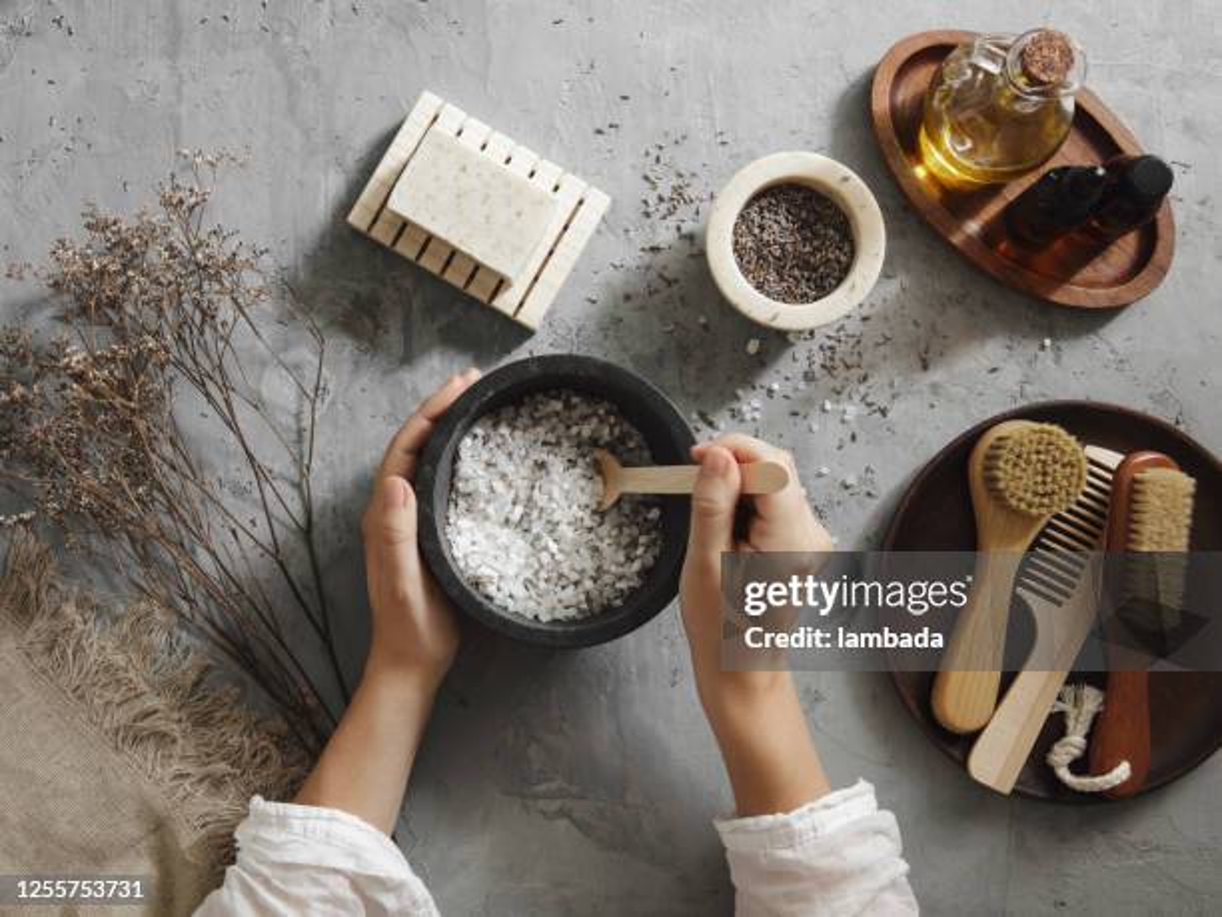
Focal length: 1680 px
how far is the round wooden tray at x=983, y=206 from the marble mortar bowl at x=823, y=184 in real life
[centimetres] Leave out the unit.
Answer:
9.6
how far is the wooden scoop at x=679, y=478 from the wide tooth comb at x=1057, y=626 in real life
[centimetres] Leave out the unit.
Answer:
22.2
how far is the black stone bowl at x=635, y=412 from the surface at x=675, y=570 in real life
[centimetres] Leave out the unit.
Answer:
7.9
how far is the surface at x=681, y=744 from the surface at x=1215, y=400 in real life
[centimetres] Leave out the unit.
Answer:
33.5
